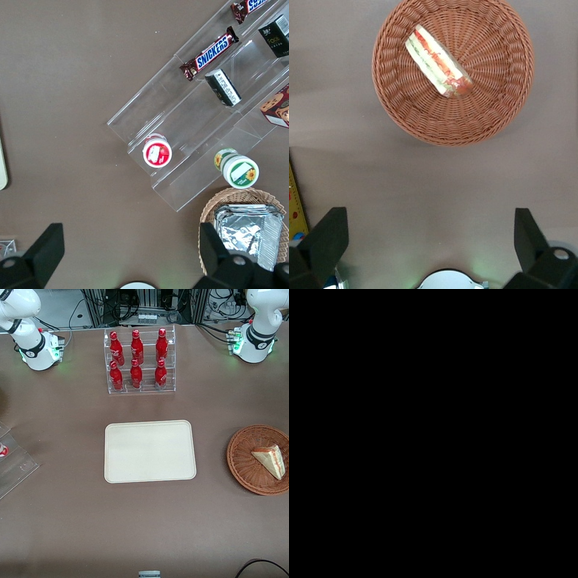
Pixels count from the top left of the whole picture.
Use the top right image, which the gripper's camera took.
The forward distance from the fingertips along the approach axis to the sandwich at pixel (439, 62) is 0.317 m.
